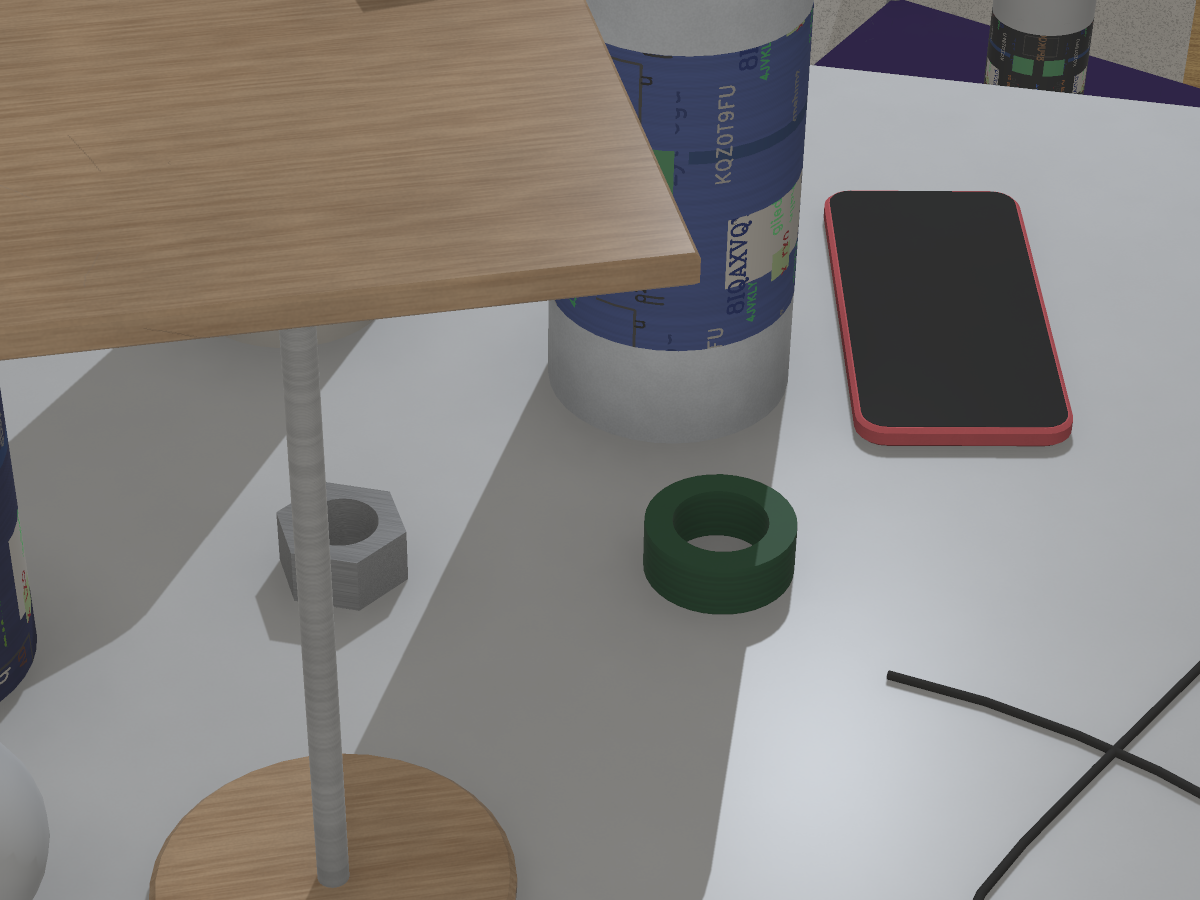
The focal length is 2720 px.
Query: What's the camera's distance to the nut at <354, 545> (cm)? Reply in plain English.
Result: The estimated depth of the nut at <354, 545> from the camera is 88 centimeters.
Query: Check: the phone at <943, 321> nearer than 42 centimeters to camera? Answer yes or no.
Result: No
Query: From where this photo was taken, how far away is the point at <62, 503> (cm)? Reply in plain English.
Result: Judging by eye, the point at <62, 503> is 93 centimeters from the camera.
